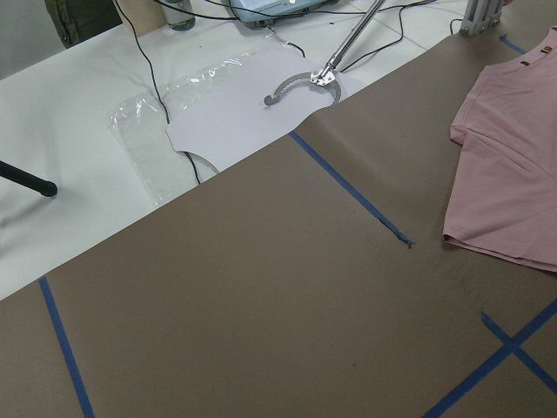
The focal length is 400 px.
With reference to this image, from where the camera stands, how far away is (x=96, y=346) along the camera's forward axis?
469 millimetres

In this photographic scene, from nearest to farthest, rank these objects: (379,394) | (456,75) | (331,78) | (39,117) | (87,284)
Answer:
(379,394), (87,284), (456,75), (331,78), (39,117)

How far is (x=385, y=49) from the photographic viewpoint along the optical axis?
872 millimetres

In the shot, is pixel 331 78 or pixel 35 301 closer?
pixel 35 301

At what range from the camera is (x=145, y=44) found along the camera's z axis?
98.0cm

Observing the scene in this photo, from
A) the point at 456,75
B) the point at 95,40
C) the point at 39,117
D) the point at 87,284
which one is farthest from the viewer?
the point at 95,40

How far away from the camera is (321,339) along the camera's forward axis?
0.445 metres

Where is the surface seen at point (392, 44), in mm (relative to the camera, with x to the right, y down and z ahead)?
(245, -361, 877)

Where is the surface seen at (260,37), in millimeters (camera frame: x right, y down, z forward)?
(-42, -404, 943)

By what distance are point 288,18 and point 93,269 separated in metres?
0.748

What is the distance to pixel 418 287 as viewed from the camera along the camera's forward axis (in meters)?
0.464

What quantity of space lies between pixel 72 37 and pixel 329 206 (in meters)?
1.150

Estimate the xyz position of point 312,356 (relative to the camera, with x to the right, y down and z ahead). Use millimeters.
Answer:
(36, 156, 435)

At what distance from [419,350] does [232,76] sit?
674 mm

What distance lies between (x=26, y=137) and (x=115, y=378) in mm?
626

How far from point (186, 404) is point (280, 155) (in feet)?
1.141

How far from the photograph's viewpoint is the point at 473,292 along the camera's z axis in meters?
0.454

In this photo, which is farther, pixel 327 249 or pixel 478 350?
pixel 327 249

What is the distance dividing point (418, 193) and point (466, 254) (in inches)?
3.93

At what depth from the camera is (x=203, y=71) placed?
35.19 inches

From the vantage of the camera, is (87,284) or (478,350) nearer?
(478,350)

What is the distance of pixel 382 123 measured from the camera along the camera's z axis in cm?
61.0

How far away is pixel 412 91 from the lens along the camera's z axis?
0.640 metres
